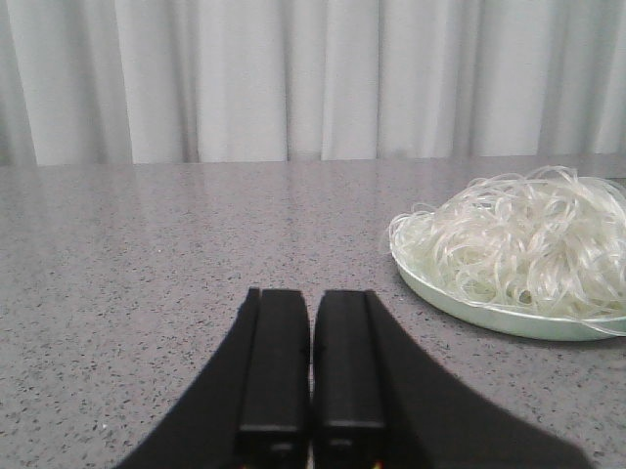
[request] Find the depth of pixel column 422, row 440.
[reply] 2.5 inches
[request] Pixel column 251, row 153 vs pixel column 37, row 279: is the first one farther from the camera?
[reply] Yes
[request] distance pixel column 251, row 153 and pixel column 37, row 279
[reply] 15.6 inches
